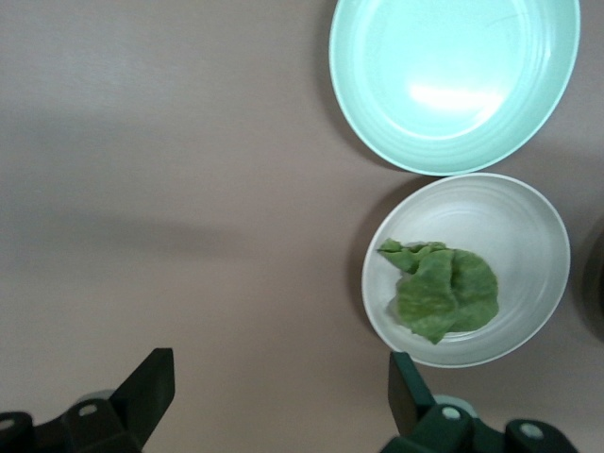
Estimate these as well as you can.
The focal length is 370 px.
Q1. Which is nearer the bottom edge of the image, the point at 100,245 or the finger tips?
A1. the finger tips

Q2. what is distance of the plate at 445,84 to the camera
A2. 31.5 centimeters

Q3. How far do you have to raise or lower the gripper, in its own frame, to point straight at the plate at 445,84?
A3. up 17.5 centimeters

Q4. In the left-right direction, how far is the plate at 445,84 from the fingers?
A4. right 13.2 centimeters

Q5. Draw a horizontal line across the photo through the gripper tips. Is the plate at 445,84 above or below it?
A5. above

